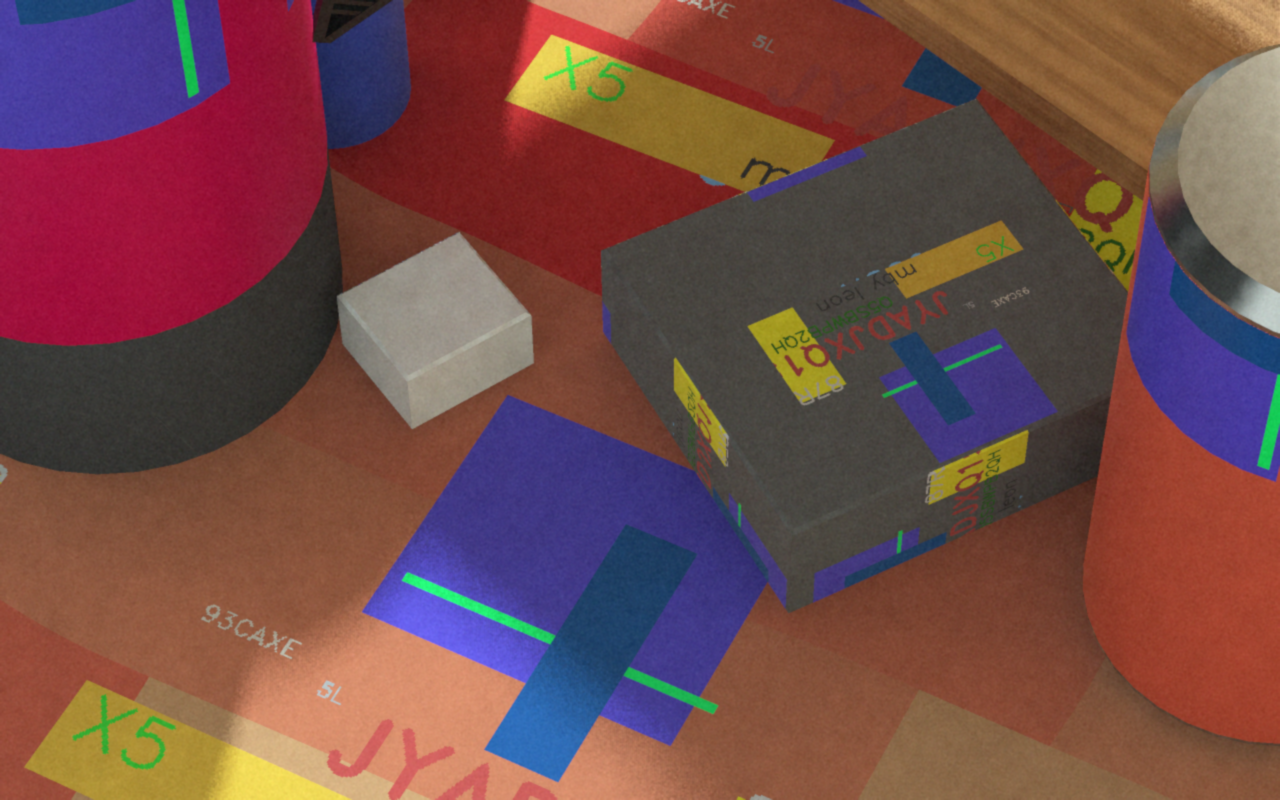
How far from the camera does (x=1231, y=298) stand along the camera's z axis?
535 mm

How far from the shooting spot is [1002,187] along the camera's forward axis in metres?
0.67

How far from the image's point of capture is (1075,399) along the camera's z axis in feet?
2.10

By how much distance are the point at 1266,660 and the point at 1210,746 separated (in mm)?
32

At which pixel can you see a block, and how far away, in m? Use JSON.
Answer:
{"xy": [436, 329], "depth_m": 0.663}

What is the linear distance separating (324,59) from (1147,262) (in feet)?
0.67

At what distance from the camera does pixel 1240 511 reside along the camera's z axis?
0.57m

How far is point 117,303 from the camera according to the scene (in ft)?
2.05

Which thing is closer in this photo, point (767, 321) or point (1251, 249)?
point (1251, 249)

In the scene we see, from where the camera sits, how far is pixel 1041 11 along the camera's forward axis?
2.370 feet

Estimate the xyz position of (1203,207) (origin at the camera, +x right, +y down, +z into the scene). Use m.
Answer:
(0.088, -0.030, 0.542)

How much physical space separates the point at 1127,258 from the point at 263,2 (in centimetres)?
19.4

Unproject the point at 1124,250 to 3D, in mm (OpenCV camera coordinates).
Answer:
(97, -30, 695)

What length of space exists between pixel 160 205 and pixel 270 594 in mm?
82

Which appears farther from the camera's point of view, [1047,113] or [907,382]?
[1047,113]

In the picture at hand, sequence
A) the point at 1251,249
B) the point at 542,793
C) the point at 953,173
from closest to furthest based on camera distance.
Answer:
the point at 1251,249 < the point at 542,793 < the point at 953,173

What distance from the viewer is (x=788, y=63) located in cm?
72.7

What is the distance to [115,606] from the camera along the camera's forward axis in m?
0.65
